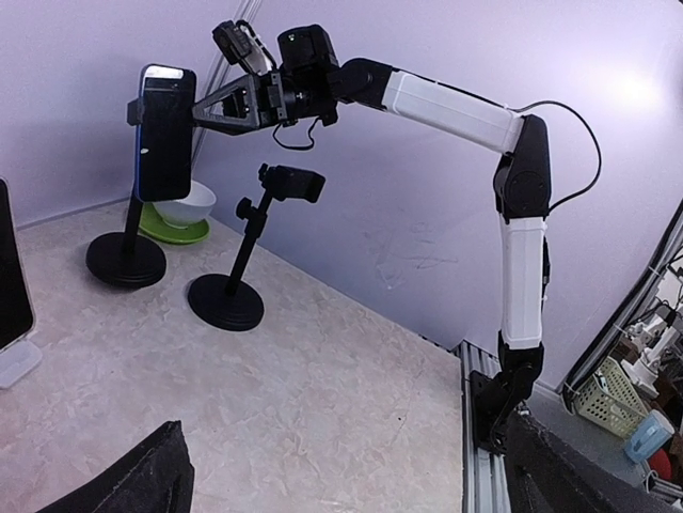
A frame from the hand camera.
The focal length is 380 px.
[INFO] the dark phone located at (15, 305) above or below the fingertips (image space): above
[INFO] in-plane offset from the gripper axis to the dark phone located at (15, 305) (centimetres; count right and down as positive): -30, 6
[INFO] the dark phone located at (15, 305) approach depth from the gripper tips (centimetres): 15
